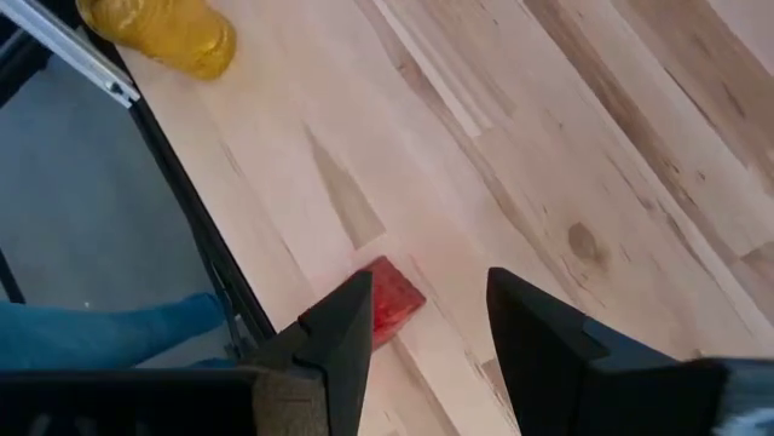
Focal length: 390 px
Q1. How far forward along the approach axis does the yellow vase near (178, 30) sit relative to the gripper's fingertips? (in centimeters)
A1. 23.1

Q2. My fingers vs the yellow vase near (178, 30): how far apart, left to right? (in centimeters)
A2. left 17.6

